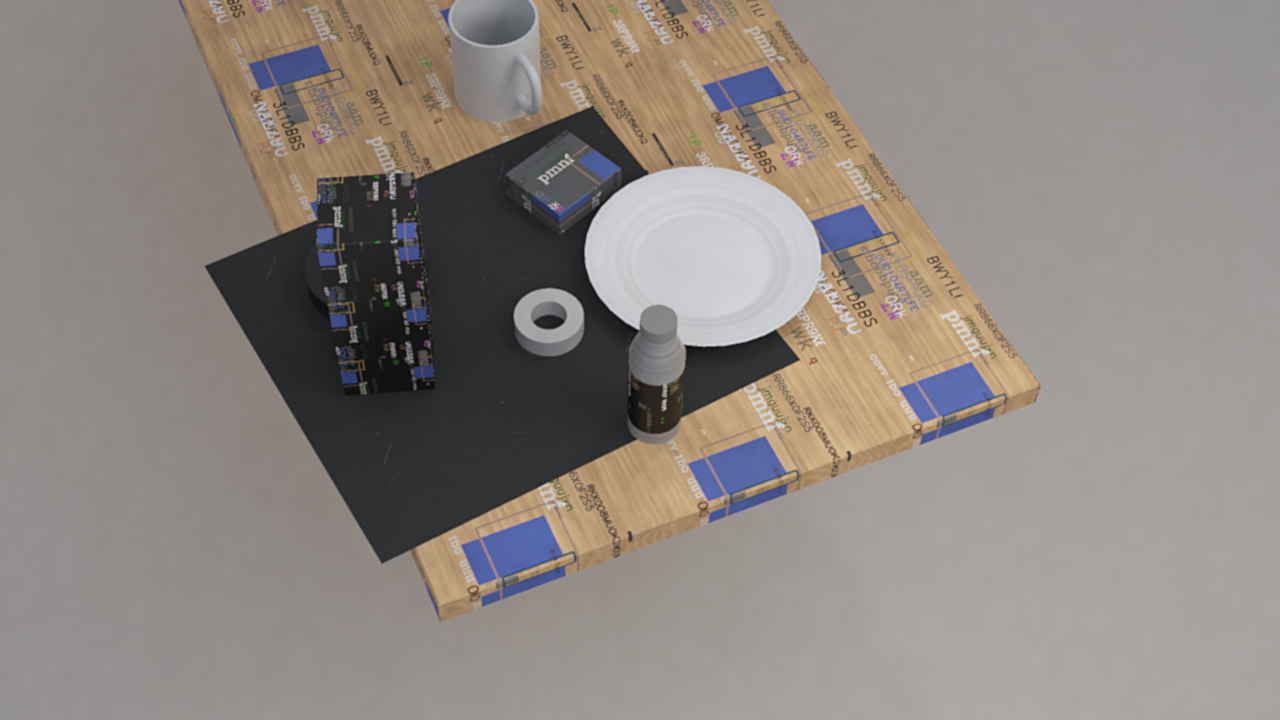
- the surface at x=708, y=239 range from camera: 1.65m
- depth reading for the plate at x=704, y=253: 1.64m
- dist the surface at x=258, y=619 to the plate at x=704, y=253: 0.80m
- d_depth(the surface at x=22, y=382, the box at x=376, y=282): 0.89m
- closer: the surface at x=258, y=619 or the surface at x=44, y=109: the surface at x=258, y=619
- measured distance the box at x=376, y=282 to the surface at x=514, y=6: 0.42m
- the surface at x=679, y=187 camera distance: 1.67m
